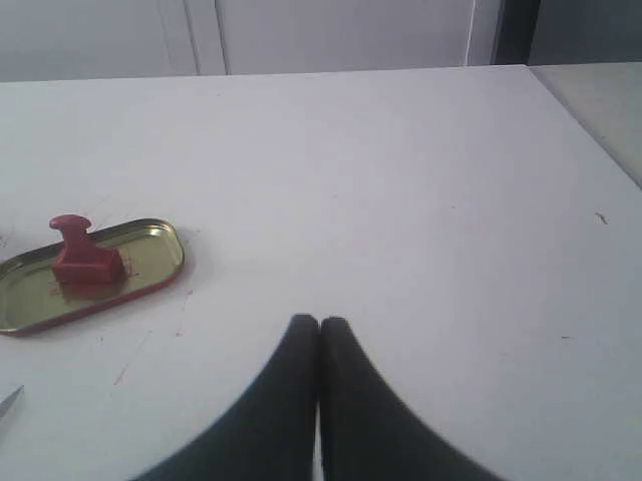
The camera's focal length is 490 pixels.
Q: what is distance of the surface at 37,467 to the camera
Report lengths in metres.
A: Somewhere near 0.271 m.
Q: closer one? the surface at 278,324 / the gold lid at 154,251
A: The surface at 278,324, I think.
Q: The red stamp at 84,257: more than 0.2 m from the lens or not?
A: Yes.
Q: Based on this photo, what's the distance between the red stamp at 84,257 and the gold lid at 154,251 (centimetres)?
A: Approximately 5.3 cm.
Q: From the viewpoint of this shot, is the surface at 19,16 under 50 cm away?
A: No.
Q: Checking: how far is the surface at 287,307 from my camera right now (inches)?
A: It's roughly 13.9 in from the lens.
